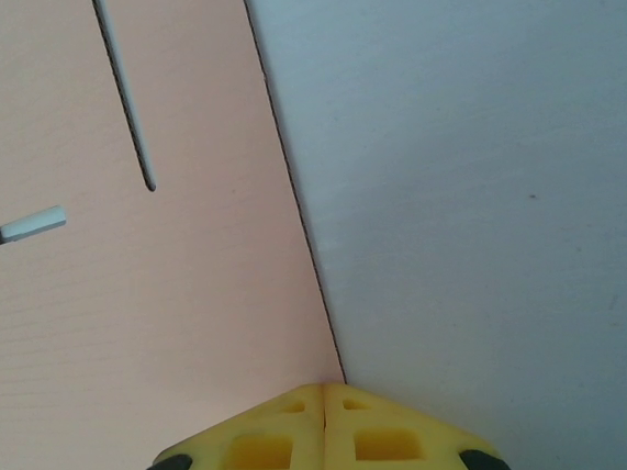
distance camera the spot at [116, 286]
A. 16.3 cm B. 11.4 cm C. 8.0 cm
B.
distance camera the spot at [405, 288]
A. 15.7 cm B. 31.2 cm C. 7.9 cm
C.
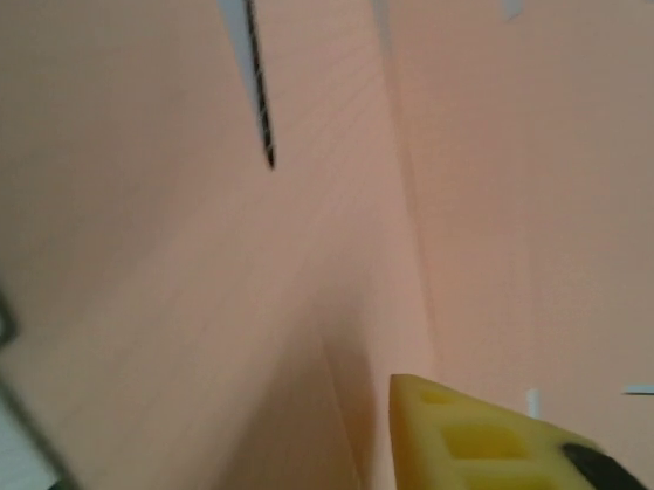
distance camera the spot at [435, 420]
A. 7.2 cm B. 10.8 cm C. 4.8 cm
A.
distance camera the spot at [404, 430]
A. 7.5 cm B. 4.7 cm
A.
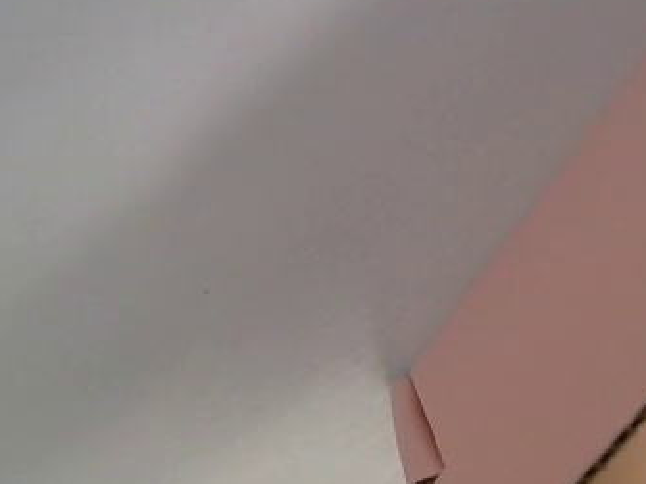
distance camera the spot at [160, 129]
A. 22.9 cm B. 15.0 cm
A.
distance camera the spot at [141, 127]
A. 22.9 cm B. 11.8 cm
A.
